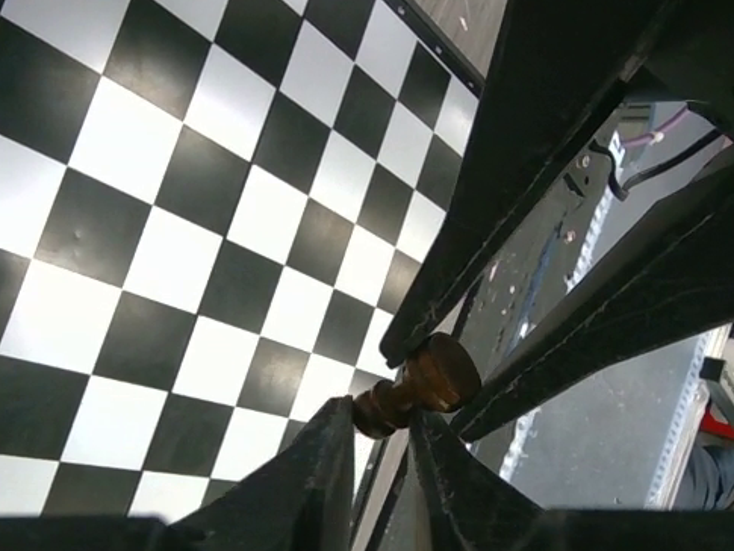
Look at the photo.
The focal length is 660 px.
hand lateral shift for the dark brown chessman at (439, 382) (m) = 0.013 right
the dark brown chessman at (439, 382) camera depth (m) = 0.124
